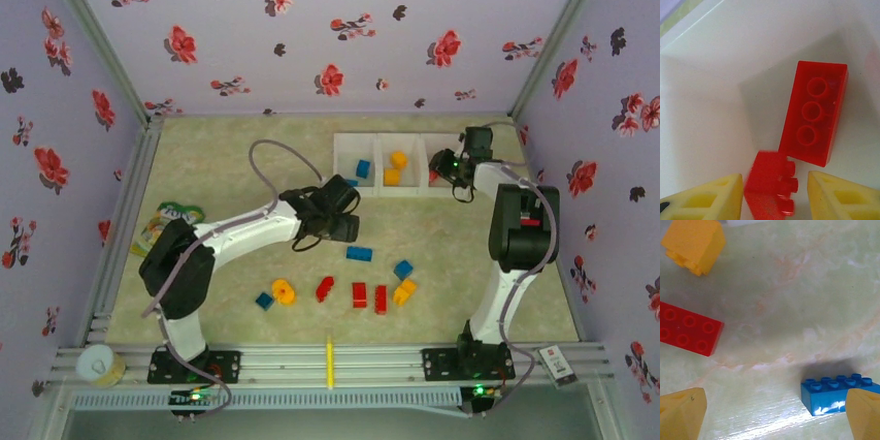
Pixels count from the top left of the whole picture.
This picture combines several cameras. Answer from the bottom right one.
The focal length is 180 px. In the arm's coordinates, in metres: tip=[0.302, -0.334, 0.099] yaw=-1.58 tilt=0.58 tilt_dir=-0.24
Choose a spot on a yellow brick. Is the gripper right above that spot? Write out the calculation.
Yellow brick: pixel (693, 245)
Where the gripper would land: (763, 364)
Error right in the picture: about -0.059 m
Error up in the picture: about 0.097 m
Picture right, in the arm's axes = (cos(yaw), sin(yaw)) = (cos(-1.58), sin(-1.58)) = (-0.009, -1.000)
Picture up, in the arm's axes = (-sin(yaw), cos(yaw)) = (1.000, -0.009)
Move = error right * picture right + error up * picture up = -0.059 * (-0.009, -1.000) + 0.097 * (1.000, -0.009) = (0.098, 0.058) m
Target = tip + move = (0.302, -0.334) + (0.098, 0.058) = (0.400, -0.276) m
Distance to move = sqrt(0.098^2 + 0.058^2) = 0.114 m
Lined up (within 0.02 m)? 0.114 >= 0.02, so no
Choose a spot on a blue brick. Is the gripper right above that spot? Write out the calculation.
Blue brick: pixel (840, 394)
Where the gripper would land: (763, 364)
Error right in the picture: about 0.063 m
Error up in the picture: about -0.021 m
Picture right, in the arm's axes = (cos(yaw), sin(yaw)) = (cos(-1.58), sin(-1.58)) = (-0.009, -1.000)
Picture up, in the arm's axes = (-sin(yaw), cos(yaw)) = (1.000, -0.009)
Move = error right * picture right + error up * picture up = 0.063 * (-0.009, -1.000) + (-0.021) * (1.000, -0.009) = (-0.022, -0.063) m
Target = tip + move = (0.302, -0.334) + (-0.022, -0.063) = (0.280, -0.397) m
Distance to move = sqrt((-0.022)^2 + (-0.063)^2) = 0.067 m
Lined up (within 0.02 m)? 0.067 >= 0.02, so no
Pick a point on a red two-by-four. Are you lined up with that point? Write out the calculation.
Red two-by-four: pixel (678, 326)
Where the gripper would land: (763, 364)
Error right in the picture: about -0.072 m
Error up in the picture: about 0.034 m
Picture right, in the arm's axes = (cos(yaw), sin(yaw)) = (cos(-1.58), sin(-1.58)) = (-0.009, -1.000)
Picture up, in the arm's axes = (-sin(yaw), cos(yaw)) = (1.000, -0.009)
Move = error right * picture right + error up * picture up = -0.072 * (-0.009, -1.000) + 0.034 * (1.000, -0.009) = (0.035, 0.072) m
Target = tip + move = (0.302, -0.334) + (0.035, 0.072) = (0.337, -0.262) m
Distance to move = sqrt(0.035^2 + 0.072^2) = 0.080 m
Lined up (within 0.02 m)? 0.080 >= 0.02, so no
